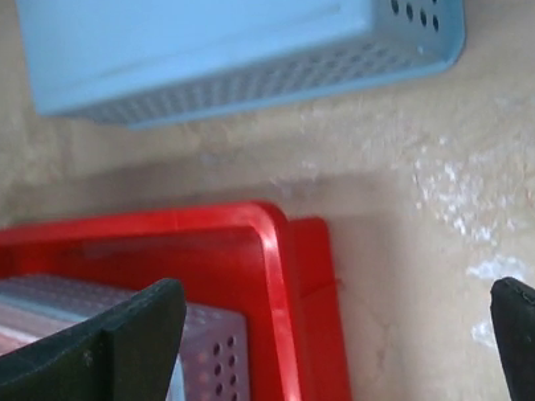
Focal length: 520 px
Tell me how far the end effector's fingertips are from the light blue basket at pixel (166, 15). It's 20.9 centimetres.
